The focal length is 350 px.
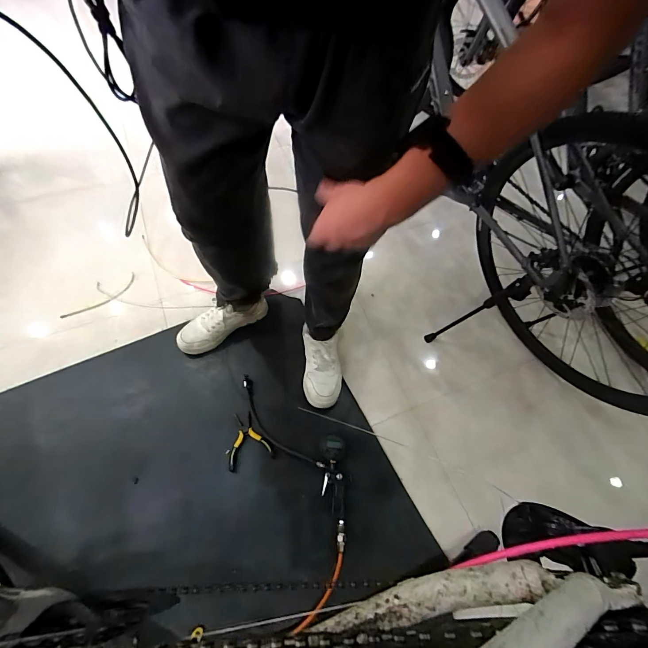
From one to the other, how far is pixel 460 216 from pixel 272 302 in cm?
78.3

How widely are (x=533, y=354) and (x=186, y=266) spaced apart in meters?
1.181

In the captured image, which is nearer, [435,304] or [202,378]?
[202,378]

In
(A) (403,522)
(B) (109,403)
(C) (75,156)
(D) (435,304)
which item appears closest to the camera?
(A) (403,522)

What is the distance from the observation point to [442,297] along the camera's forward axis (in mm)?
1193

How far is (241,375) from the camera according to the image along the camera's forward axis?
100.0 cm

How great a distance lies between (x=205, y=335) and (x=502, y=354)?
912 millimetres

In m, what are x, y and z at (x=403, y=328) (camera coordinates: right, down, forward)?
(0.257, 0.015, 1.130)

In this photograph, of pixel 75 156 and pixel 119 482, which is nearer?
pixel 119 482

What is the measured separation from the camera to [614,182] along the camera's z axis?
94.0cm

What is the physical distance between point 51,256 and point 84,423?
77.2 centimetres

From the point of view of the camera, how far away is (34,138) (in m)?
1.425

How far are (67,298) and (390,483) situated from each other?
3.781ft

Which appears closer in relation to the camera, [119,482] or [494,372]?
[119,482]

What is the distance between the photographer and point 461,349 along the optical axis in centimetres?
116.7

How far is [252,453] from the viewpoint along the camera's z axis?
0.915 meters

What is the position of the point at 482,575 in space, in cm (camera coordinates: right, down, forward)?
(9.4, 14.9, 20.6)

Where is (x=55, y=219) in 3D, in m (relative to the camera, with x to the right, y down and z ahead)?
(-1.099, -0.427, 1.421)

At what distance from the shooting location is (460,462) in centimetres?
95.8

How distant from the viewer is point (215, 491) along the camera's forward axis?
86.3 cm

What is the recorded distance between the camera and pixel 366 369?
3.419 ft

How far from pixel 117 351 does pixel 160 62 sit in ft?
2.820

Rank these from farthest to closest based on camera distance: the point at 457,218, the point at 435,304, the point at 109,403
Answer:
1. the point at 457,218
2. the point at 435,304
3. the point at 109,403
